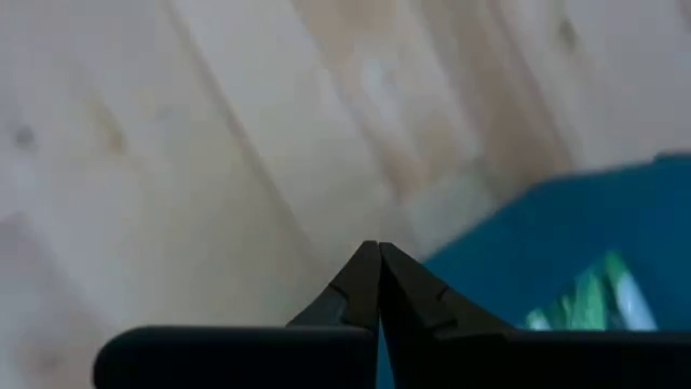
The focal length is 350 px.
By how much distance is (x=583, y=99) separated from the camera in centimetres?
15.5

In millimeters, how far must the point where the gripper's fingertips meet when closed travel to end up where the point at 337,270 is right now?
48

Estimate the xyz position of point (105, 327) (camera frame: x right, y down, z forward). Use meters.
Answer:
(-0.101, 0.056, 0.147)

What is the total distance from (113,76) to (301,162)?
0.082m

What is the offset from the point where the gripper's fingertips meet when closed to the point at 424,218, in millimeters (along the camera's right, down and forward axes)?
(24, -8, 45)

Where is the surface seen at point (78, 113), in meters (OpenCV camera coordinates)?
(-0.107, -0.033, 0.139)

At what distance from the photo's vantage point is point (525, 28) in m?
0.151

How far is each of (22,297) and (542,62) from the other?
241 millimetres

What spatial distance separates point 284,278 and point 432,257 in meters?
0.065

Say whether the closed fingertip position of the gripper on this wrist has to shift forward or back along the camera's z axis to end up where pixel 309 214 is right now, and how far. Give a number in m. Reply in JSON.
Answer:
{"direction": "forward", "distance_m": 0.041}

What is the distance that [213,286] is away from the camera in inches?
5.87

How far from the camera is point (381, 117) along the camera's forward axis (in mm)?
149

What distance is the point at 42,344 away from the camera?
145 millimetres

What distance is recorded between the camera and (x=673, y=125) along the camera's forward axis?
0.524 ft

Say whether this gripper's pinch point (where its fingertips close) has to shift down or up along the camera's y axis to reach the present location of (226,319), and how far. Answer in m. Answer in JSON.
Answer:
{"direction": "down", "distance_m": 0.035}

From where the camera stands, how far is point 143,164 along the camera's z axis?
143mm

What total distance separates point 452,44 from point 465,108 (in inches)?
1.08

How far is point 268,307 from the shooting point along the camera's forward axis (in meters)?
0.152

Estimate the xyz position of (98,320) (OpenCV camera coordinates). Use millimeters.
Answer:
(-104, 52, 146)

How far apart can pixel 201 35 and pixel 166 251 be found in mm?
90

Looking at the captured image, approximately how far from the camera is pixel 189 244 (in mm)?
147

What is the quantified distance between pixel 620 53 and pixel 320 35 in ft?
0.438
